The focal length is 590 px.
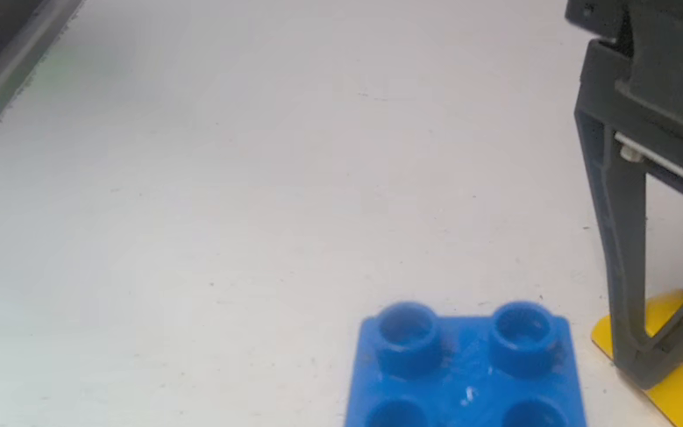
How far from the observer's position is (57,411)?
6.05 inches

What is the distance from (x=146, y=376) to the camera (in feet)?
0.537

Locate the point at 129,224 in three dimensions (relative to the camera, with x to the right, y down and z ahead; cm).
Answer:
(-7.1, 0.6, 21.4)

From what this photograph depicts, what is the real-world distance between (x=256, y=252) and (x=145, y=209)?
44 mm

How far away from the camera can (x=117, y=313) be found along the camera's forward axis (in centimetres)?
18.2

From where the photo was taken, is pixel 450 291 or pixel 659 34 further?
pixel 450 291

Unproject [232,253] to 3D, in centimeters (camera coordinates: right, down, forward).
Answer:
(-3.5, 1.4, 20.6)

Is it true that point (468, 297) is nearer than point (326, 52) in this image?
Yes

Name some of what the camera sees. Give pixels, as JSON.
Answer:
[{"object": "blue square brick", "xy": [460, 422]}]

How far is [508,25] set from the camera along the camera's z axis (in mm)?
397

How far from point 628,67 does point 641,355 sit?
2.87 inches

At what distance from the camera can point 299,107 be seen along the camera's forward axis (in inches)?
11.28

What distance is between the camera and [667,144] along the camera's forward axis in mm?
126

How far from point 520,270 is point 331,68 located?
0.515ft

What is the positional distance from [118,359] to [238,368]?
33 millimetres

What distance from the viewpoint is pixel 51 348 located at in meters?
0.170

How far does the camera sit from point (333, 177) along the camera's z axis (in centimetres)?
24.5

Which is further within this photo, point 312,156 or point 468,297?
point 312,156
